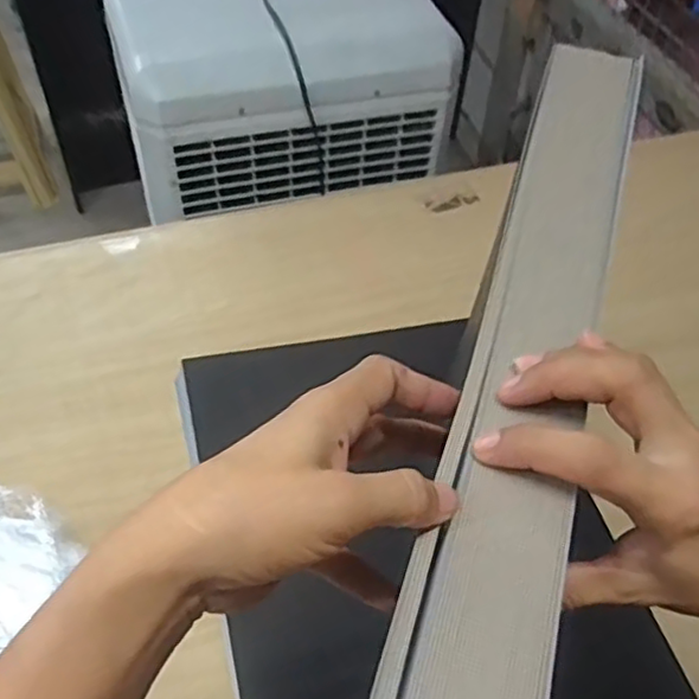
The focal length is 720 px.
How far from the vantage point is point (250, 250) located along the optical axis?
1.068 m

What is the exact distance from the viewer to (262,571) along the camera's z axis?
0.215 meters

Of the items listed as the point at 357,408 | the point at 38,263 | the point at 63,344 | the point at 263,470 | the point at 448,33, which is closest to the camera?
the point at 263,470

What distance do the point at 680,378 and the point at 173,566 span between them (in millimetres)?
953

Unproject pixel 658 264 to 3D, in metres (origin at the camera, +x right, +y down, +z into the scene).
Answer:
(0.453, -0.113, 1.107)

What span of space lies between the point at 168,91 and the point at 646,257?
2.408 ft

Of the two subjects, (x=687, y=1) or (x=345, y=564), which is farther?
(x=687, y=1)

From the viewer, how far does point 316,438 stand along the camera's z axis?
240 millimetres

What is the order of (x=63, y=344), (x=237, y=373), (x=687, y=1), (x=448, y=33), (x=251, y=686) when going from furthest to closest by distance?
(x=687, y=1) → (x=448, y=33) → (x=63, y=344) → (x=237, y=373) → (x=251, y=686)

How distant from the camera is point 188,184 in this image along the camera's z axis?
1202 mm

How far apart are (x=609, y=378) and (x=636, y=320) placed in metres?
0.846

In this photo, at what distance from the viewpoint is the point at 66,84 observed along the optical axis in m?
2.539

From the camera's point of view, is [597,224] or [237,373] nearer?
[597,224]

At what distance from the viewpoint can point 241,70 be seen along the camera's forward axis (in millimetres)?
1119

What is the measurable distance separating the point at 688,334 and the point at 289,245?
0.576 metres

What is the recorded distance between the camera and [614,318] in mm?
1053

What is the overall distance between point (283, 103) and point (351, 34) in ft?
0.555

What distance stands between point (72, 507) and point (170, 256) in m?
0.428

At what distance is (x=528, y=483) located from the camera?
0.881 feet

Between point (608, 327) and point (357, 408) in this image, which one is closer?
point (357, 408)

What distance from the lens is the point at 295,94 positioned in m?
1.138

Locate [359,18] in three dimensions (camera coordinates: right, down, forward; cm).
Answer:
(1.5, -49.9, 124.5)

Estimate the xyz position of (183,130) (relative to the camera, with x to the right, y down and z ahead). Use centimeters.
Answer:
(-24.5, -30.7, 113.4)
